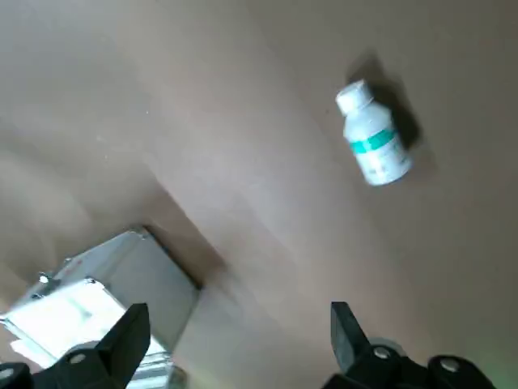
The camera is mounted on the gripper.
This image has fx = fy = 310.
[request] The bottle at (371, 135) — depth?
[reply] Close to 29.8 centimetres.
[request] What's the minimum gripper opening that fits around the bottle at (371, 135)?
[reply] About 4.3 centimetres across.
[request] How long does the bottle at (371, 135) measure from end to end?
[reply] 10.4 centimetres.
